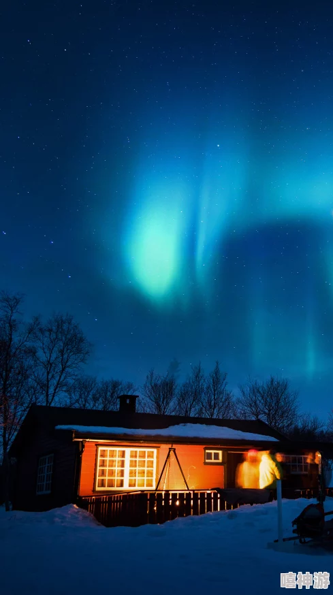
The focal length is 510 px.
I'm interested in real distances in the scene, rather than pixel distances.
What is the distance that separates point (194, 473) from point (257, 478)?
2.75 metres

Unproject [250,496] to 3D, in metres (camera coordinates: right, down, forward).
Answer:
(2.69, 6.40, 16.52)

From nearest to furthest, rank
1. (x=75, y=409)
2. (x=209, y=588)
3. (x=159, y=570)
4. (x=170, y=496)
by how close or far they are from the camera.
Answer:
1. (x=209, y=588)
2. (x=159, y=570)
3. (x=170, y=496)
4. (x=75, y=409)

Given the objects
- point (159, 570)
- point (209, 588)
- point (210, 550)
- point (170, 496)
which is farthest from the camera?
point (170, 496)

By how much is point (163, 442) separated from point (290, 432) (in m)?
35.7

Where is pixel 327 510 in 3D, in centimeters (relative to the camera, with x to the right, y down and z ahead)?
(454, 601, 1445)

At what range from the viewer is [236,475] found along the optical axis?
21.2 metres

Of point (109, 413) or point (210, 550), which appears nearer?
point (210, 550)

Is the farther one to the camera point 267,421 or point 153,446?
point 267,421

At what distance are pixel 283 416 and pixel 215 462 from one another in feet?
108

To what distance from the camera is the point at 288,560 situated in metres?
7.72

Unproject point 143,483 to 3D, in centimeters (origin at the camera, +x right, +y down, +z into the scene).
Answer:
(-90, 721, 1988)

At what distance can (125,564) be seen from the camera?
26.3ft

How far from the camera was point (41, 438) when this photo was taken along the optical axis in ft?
76.4

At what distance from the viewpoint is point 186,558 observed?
27.2 ft

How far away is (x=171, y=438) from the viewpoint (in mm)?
19859

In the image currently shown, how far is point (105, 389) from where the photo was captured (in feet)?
193

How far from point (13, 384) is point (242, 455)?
17.5m

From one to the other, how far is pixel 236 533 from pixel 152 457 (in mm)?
9552

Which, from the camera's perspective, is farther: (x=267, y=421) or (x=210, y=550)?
(x=267, y=421)

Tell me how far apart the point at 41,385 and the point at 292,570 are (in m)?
35.8

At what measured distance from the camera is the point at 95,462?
1912 centimetres

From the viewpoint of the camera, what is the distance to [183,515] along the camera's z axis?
14.9 meters
